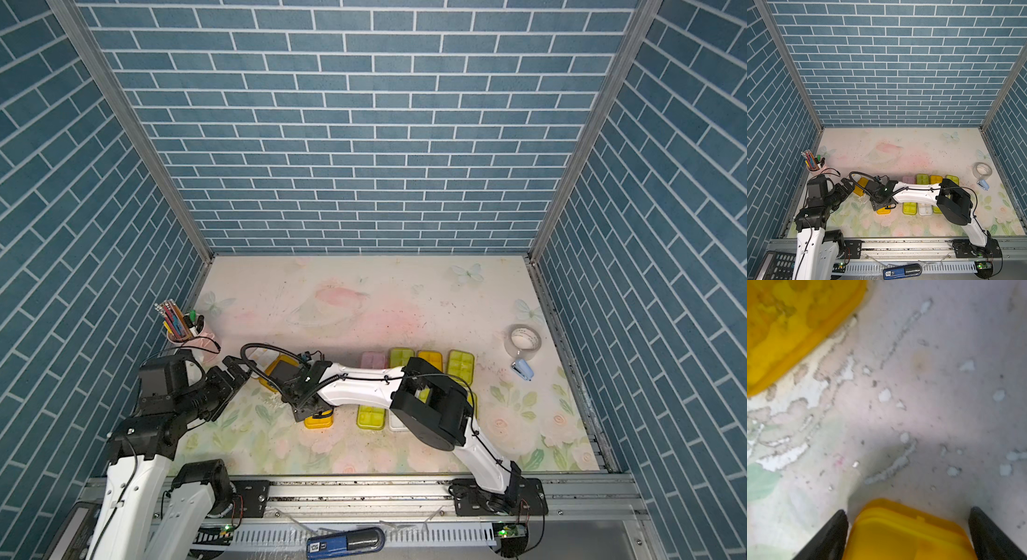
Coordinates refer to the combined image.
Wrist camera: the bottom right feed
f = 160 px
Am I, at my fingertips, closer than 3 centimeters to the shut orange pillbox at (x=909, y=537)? yes
